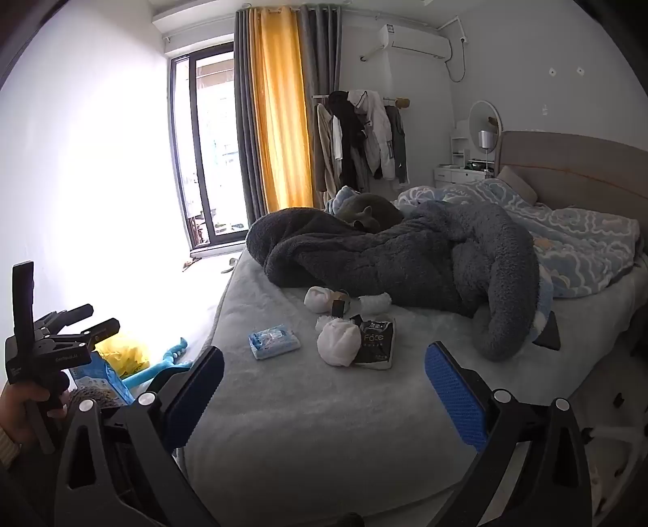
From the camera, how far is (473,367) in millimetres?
295

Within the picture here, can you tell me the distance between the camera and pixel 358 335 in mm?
339

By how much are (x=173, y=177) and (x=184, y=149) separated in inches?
13.07

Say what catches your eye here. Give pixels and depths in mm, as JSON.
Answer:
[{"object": "smaller white wad", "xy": [318, 299], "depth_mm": 480}, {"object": "grey fleece blanket", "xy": [404, 251], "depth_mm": 522}, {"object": "cat", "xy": [371, 211], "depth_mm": 773}, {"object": "big crumpled white wad", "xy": [339, 345], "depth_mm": 335}, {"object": "blue tissue pack", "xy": [274, 340], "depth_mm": 375}, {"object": "brown tape roll", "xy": [339, 296], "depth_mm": 468}]

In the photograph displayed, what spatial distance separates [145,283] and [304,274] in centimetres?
146.9

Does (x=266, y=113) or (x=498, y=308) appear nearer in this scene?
(x=498, y=308)

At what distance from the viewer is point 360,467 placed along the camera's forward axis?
0.649 feet

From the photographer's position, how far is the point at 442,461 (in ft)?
0.604

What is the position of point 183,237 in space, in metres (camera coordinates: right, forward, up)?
(-1.412, 2.223, 0.362)

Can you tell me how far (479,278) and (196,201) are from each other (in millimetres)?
2639

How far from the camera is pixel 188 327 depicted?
123.7cm

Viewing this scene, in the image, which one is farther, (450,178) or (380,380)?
(450,178)

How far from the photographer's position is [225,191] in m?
2.342

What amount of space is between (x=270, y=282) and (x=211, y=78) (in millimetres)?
2525

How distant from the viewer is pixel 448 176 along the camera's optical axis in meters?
2.132

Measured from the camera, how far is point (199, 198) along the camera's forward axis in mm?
2282

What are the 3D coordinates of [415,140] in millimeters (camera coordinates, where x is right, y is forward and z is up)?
(945, 2172, 1369)

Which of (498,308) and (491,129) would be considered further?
(491,129)
